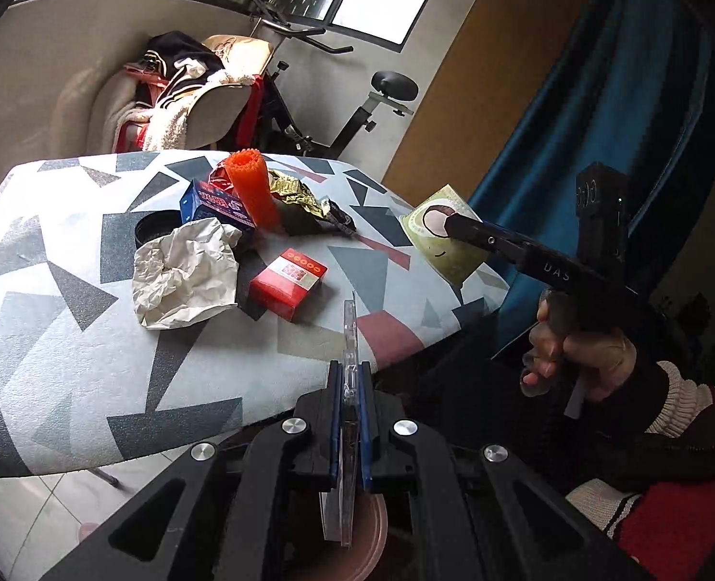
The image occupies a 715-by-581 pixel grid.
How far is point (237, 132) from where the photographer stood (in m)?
1.026

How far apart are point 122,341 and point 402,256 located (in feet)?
1.428

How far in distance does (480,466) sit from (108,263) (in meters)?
0.371

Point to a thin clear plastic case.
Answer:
(349, 357)

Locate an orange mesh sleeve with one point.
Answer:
(253, 189)

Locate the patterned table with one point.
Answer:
(84, 357)

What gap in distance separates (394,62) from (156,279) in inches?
57.57

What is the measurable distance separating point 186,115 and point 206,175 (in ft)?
1.428

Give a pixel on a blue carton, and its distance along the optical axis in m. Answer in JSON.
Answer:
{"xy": [215, 208], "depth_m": 0.296}

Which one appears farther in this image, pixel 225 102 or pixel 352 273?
pixel 225 102

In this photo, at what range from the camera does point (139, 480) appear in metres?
0.414

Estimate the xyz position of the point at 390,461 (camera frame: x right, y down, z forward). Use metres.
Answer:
(0.009, 0.046, 0.070)

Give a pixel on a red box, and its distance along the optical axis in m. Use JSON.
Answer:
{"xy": [287, 284], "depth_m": 0.311}

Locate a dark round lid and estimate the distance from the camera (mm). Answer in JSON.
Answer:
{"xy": [155, 228], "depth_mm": 309}

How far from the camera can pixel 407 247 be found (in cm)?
54.6

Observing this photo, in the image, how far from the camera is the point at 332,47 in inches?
45.10

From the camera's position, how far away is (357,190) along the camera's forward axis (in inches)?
26.35

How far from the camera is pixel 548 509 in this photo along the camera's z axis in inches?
1.74

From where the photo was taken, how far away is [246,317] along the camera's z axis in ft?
0.935

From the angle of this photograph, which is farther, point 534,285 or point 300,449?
point 534,285

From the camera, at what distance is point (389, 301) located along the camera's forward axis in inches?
15.76

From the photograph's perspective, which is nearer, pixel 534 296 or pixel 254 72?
pixel 534 296

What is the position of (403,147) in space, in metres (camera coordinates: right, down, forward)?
(0.146, -0.448, 0.847)
